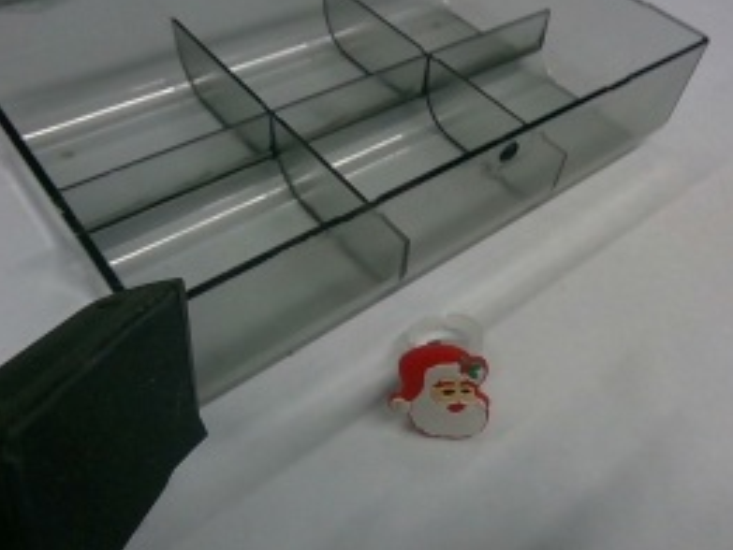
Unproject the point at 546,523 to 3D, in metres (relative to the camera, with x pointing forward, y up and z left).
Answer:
(0.131, -0.055, -0.040)

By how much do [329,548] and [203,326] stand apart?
0.05 meters

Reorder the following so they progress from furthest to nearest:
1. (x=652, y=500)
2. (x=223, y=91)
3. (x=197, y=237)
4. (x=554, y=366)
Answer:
(x=223, y=91), (x=197, y=237), (x=554, y=366), (x=652, y=500)

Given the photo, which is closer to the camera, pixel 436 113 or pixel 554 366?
pixel 554 366

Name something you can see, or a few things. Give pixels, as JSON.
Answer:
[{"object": "small Santa-face ring", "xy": [447, 391]}, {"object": "clear grey compartment box", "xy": [374, 141]}]

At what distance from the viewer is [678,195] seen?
0.652 ft

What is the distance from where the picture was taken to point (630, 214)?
0.19 meters

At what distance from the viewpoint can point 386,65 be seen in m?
0.22

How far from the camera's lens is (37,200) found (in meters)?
0.19

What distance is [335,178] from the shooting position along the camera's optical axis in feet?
0.53

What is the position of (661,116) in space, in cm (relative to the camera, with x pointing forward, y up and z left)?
(19.9, 5.4, -10.1)

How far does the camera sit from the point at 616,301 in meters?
0.17

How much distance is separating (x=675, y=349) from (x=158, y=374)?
0.14 m

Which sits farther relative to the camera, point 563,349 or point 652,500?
point 563,349

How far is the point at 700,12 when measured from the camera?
0.919 ft

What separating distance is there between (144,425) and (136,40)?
16.7cm

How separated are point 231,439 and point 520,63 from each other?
0.573ft

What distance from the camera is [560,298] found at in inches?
6.69
